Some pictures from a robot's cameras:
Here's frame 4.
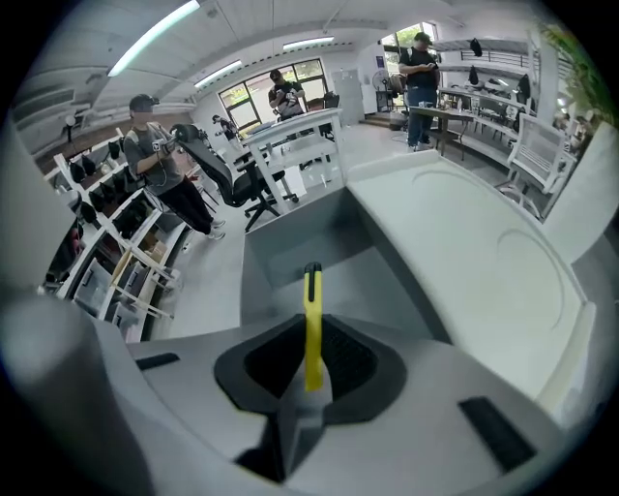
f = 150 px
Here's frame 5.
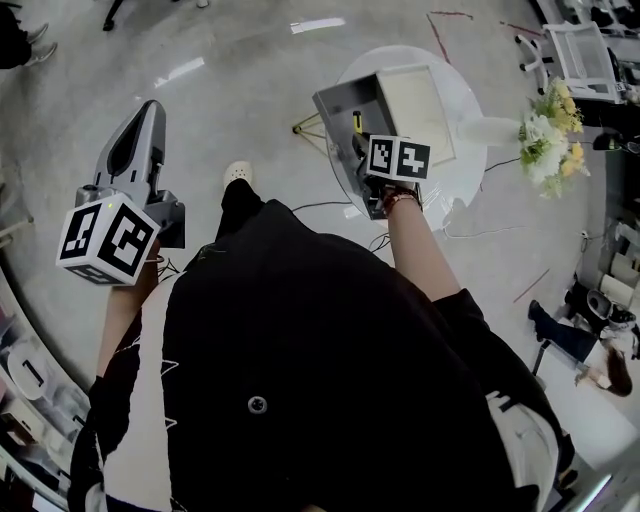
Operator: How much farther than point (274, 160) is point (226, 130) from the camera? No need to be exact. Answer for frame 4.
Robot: around 7 feet
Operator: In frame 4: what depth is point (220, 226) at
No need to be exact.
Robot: around 5 feet
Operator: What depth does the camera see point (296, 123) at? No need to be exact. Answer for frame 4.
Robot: around 2 feet
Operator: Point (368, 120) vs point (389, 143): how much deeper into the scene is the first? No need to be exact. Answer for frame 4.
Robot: around 5 feet
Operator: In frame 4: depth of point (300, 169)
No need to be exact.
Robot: around 7 feet
